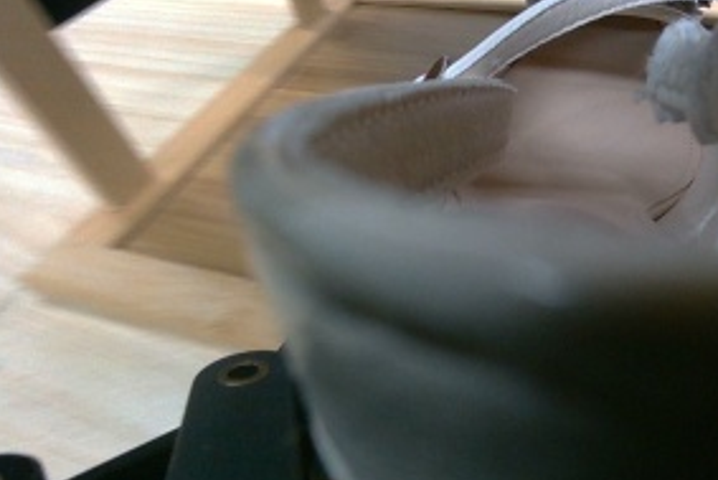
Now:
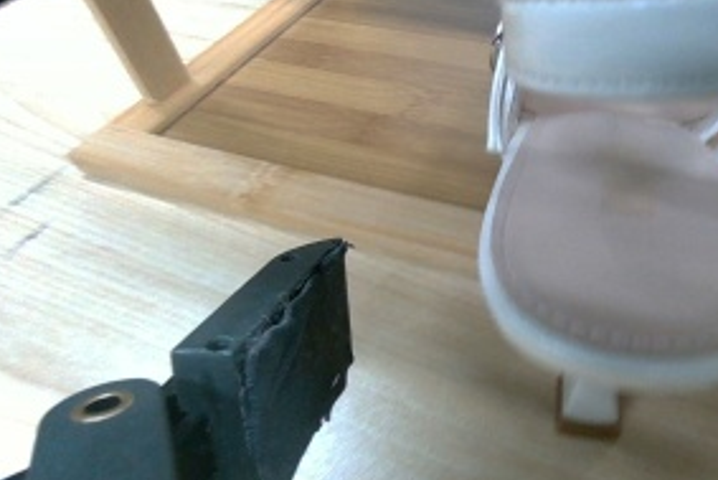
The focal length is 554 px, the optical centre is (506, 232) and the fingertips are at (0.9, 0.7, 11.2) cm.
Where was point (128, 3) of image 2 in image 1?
[73, 105]
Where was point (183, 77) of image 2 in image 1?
[146, 176]
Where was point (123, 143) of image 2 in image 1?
[80, 262]
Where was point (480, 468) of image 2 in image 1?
out of view
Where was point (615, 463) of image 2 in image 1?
out of view
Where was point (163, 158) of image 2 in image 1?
[125, 279]
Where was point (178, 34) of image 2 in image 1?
[146, 117]
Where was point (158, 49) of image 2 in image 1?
[113, 151]
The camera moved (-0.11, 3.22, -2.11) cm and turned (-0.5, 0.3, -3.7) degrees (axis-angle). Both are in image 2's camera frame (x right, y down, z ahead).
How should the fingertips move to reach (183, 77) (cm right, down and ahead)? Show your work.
In image 1: (146, 176)
Lens distortion: small
Corrected for the turn = (146, 176) rotated by (0.5, -0.3, 3.7) degrees = (146, 148)
Shift in y = 148 - 77 = 71 px
Pixels from centre = 148 - 232 = -84 px
Depth = (focal length * move down - pixels from centre * move ahead) / shift = (554 * 3.22 - (-84) * (-2.11)) / 71 = (1783.88 - 177.24) / 71 = 1606.64 / 71 = 22.6 cm
Right of the camera = (x - centre x) * depth / focal length = (183 - 506) * 22.6 / 554 = -13.2 cm
Down from the camera = (y - centre y) * depth / focal length = (77 - 232) * 22.6 / 554 = -6.3 cm
Offset = (right, down, depth) - fingertips = (-13.2, -6.3, 22.6) - (0.9, 0.7, 11.2) = (-14.1, -7.0, 11.4) cm
Between the fingers? no
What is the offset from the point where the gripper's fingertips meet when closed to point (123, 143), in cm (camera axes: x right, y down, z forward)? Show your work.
In image 1: (80, 262)
Lens distortion: small
Corrected for the turn = (80, 262) rotated by (0.5, -0.3, 3.7) degrees = (75, 230)
Shift in y = 230 - 143 = 87 px
Pixels from centre = 230 - 232 = -2 px
Depth = (focal length * move down - pixels from centre * move ahead) / shift = (554 * 3.22 - (-2) * (-2.11)) / 87 = (1783.88 - 4.22) / 87 = 1779.66 / 87 = 20.5 cm
Right of the camera: about -14.4 cm
Down from the camera: about -3.3 cm
Offset = (right, down, depth) - fingertips = (-14.4, -3.3, 20.5) - (0.9, 0.7, 11.2) = (-15.3, -4.0, 9.3) cm
Between the fingers? no
